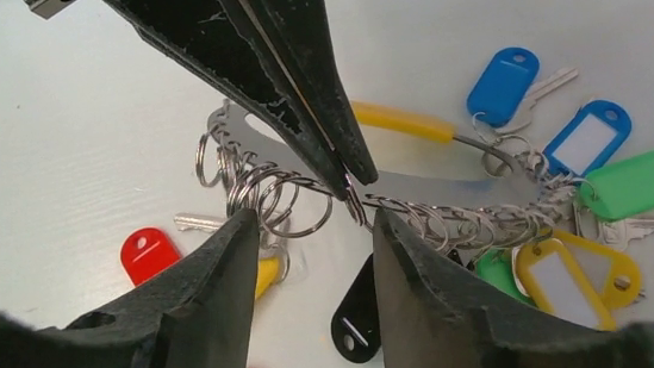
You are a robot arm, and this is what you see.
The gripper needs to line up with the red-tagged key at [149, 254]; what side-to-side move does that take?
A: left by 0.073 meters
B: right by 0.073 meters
A: left by 0.073 meters
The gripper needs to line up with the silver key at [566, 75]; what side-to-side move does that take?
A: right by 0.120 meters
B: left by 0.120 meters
A: right by 0.120 meters
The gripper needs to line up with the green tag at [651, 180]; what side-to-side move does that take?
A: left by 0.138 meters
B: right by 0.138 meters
B: right by 0.138 meters
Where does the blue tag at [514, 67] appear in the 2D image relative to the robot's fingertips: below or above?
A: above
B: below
A: above
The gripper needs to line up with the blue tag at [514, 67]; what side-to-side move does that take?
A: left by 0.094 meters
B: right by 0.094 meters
B: right by 0.094 meters
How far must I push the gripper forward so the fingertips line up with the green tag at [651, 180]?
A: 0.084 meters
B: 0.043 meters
B: 0.043 meters
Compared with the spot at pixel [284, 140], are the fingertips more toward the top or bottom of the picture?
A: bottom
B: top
A: bottom
